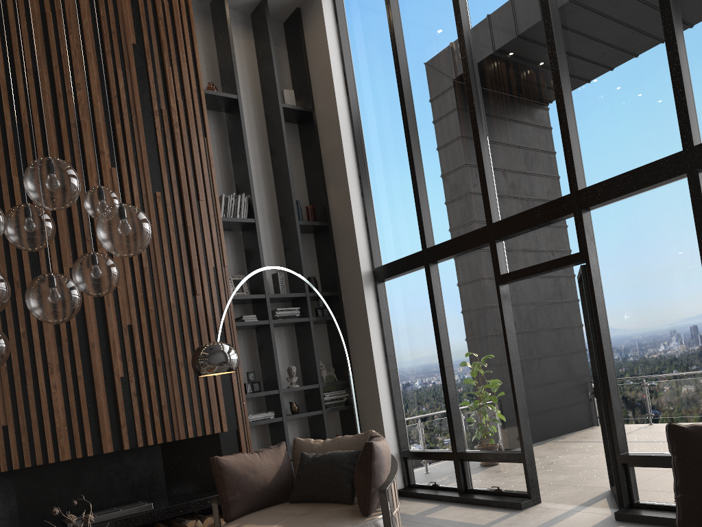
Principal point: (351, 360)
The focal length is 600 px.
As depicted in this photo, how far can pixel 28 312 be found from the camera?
4.91 m

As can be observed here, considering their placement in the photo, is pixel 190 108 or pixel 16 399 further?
pixel 190 108

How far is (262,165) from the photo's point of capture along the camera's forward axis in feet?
22.7

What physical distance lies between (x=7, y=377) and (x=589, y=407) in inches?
331

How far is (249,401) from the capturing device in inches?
256

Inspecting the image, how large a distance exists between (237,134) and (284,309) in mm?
1965

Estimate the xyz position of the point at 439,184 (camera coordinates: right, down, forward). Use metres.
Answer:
(0.87, -1.75, 5.93)

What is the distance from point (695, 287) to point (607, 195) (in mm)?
916

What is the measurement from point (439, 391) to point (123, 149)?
381cm

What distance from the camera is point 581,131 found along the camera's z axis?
4.67 metres

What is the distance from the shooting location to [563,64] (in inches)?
185

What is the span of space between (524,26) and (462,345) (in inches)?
110

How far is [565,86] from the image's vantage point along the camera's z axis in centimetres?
468

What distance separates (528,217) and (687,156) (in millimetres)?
1283

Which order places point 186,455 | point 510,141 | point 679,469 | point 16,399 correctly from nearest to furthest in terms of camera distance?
1. point 679,469
2. point 16,399
3. point 510,141
4. point 186,455

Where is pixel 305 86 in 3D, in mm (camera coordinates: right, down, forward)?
(-538, -3241, 7075)

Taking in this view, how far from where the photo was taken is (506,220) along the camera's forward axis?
5.20 meters

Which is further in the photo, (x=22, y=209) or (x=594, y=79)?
(x=594, y=79)

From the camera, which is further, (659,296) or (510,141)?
(510,141)

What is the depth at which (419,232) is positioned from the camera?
622 cm

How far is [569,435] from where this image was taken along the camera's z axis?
9.26 meters

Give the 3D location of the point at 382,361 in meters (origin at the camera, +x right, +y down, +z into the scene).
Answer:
(0.35, 0.01, 6.67)

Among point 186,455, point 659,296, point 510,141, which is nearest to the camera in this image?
point 659,296
